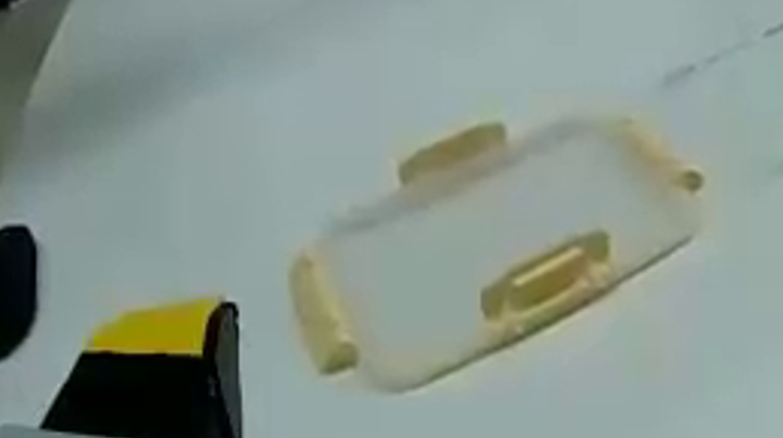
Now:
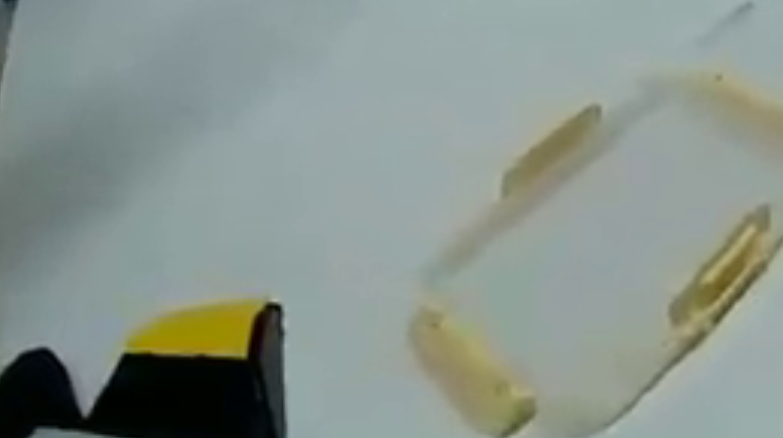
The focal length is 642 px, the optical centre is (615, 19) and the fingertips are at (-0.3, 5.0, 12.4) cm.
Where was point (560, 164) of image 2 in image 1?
[464, 167]
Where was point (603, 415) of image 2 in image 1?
[412, 378]
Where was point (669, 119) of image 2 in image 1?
[579, 151]
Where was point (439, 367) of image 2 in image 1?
[302, 305]
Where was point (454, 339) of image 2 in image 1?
[315, 285]
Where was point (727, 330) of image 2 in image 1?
[549, 337]
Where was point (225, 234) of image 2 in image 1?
[192, 175]
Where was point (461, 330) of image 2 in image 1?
[321, 279]
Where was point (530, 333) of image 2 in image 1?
[382, 297]
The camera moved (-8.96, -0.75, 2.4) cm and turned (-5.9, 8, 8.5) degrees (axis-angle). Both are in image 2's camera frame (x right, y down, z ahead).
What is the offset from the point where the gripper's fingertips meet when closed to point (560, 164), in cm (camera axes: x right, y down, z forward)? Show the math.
In image 1: (464, 167)
Lens distortion: small
Corrected for the turn = (464, 167) rotated by (5.9, -8, -8.5) degrees = (390, 131)
Parallax in x = 390 - 560 = -170 px
Pixels from centre = 390 - 615 = -225 px
Depth = (focal length · move right - pixels from centre · move ahead) / parallax = (642 · (-8.96) - (-225) · 2.4) / (-170) = (-5752.32 - (-540)) / (-170) = -5212.32 / (-170) = 30.7 cm
Right of the camera ≈ -2.7 cm
Down from the camera ≈ 7.1 cm
Offset = (right, down, depth) - fingertips = (-2.7, 7.1, 30.7) - (-0.3, 5.0, 12.4) = (-2.4, 2.1, 18.3) cm
Between the fingers? no
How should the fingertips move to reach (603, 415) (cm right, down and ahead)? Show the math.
In image 1: (412, 378)
Lens distortion: too large to triangulate
Estimated depth ≈ 20.2 cm
Right of the camera ≈ -0.5 cm
Down from the camera ≈ 14.5 cm
Offset = (right, down, depth) - fingertips = (-0.5, 14.5, 20.2) - (-0.3, 5.0, 12.4) = (-0.2, 9.5, 7.8) cm
Between the fingers? no
